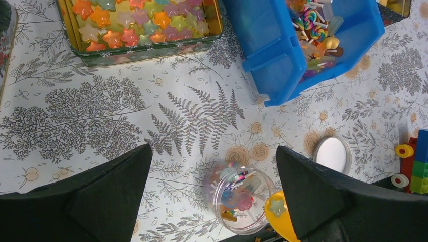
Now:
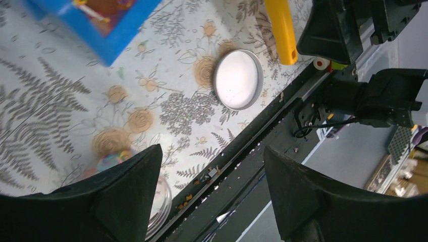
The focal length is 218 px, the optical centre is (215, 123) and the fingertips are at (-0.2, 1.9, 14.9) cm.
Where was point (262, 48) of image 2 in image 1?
[353, 145]
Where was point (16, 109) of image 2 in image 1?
[207, 109]
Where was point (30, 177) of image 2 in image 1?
[188, 151]
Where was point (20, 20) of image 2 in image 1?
[236, 69]
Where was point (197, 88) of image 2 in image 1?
[302, 150]
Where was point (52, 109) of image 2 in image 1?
[222, 118]
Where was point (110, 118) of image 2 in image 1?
[245, 141]
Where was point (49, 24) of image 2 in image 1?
[246, 75]
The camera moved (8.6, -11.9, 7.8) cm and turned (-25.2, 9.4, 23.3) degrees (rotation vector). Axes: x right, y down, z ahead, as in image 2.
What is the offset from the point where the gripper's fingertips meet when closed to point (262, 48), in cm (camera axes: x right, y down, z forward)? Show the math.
Same point in image 1: (353, 145)
Lens distortion: small
Corrected for the turn = (353, 145) rotated by (25.2, -9.4, -23.3) degrees = (297, -1)
Shift in y = -1 - 48 = -49 px
Pixels from centre = -1 - 123 = -124 px
Depth = (focal length × move down - pixels from centre × move ahead) / shift = (218 × (-11.9) - (-124) × 7.8) / (-49) = (-2594.2 - (-967.2)) / (-49) = -1627 / (-49) = 33.2 cm
Right of the camera = (x - centre x) × depth / focal length = (262 - 215) × 33.2 / 218 = 7.2 cm
Down from the camera = (y - centre y) × depth / focal length = (48 - 123) × 33.2 / 218 = -11.4 cm
Offset = (right, down, depth) - fingertips = (7.2, -11.4, 33.2) - (-0.2, 1.9, 14.9) = (7.4, -13.3, 18.3) cm
Would the fingertips close on that exact spot? no
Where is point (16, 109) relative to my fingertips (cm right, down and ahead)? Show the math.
Same point in image 1: (207, 109)
Lens distortion: small
Corrected for the turn = (207, 109) rotated by (25.2, -9.4, -23.3) degrees = (140, 17)
Shift in x = 140 - 16 = 124 px
Pixels from centre = 140 - 215 = -75 px
Depth = (focal length × move right - pixels from centre × move ahead) / shift = (218 × 8.6 - (-75) × 7.8) / 124 = (1874.8 - (-585)) / 124 = 2459.8 / 124 = 19.8 cm
Right of the camera ≈ -18.3 cm
Down from the camera ≈ -1.3 cm
Offset = (right, down, depth) - fingertips = (-18.3, -1.3, 19.8) - (-0.2, 1.9, 14.9) = (-18.1, -3.2, 4.9) cm
Would the fingertips close on that exact spot? no
